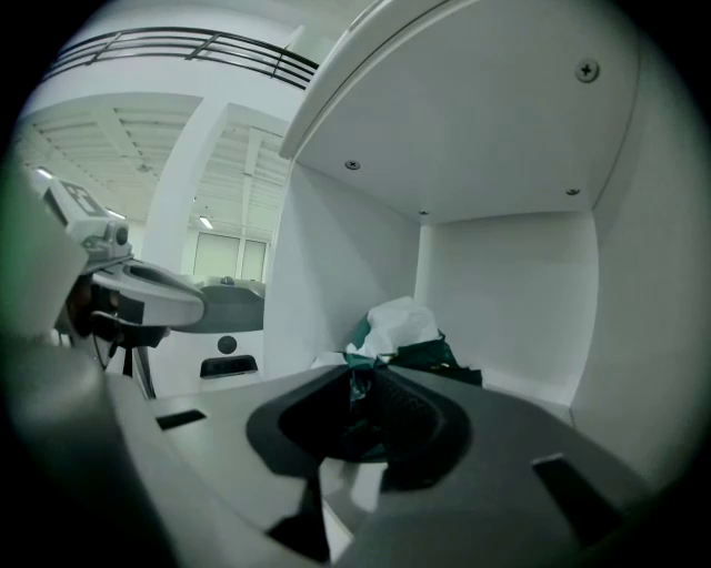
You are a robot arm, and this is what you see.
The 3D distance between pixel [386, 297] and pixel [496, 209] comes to 19.2 cm.
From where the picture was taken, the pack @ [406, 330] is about 13.2 cm away.
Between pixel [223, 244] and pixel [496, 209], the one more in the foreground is pixel [496, 209].
